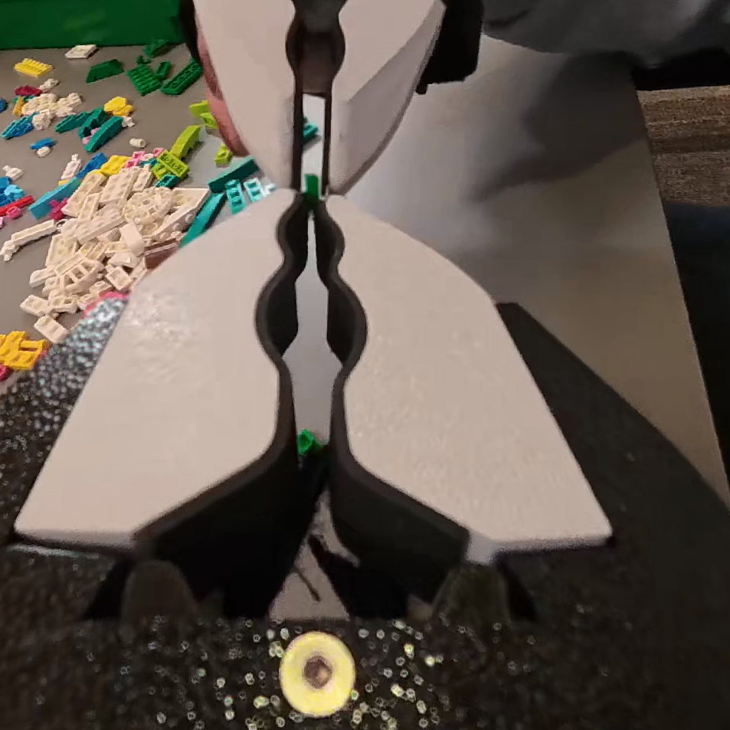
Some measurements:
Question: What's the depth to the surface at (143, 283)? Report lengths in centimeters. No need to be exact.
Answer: 10

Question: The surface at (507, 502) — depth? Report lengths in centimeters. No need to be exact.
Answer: 7

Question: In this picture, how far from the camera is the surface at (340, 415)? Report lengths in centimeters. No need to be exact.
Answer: 8

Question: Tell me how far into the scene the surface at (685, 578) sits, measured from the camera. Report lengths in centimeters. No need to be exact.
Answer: 7

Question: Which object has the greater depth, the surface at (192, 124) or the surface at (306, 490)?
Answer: surface at (192, 124)

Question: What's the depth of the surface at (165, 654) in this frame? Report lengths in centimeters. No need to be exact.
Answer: 5

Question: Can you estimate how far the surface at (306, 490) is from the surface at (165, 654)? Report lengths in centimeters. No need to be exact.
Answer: 15

